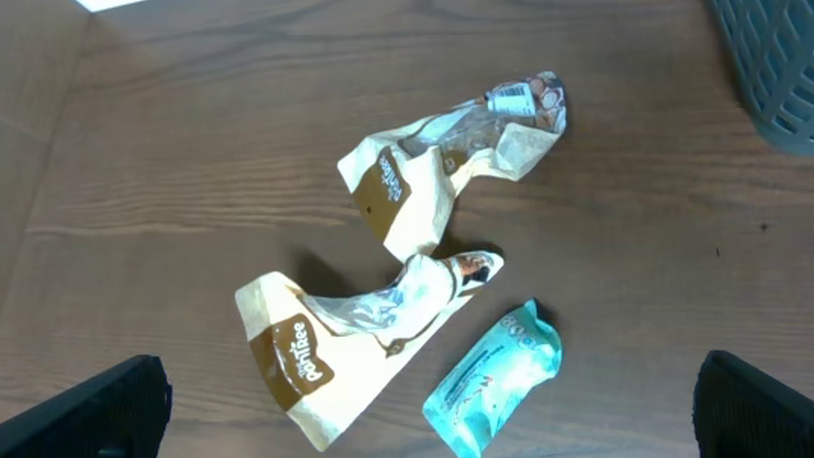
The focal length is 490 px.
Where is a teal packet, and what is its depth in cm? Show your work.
Position in the image: (513, 360)
Edge pixels: (444, 439), (546, 325)
Span in the image = √((546 − 444)² + (439 − 325)²) = 153 px
Real span ≈ 11.3 cm
Depth = focal length × real span ÷ span in the image = 490 × 11.3 ÷ 153 = 36.2 cm
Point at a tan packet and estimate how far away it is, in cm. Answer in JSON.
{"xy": [408, 170], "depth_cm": 41.7}
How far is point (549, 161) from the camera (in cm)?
44.1
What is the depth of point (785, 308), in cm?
35.3
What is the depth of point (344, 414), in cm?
41.9
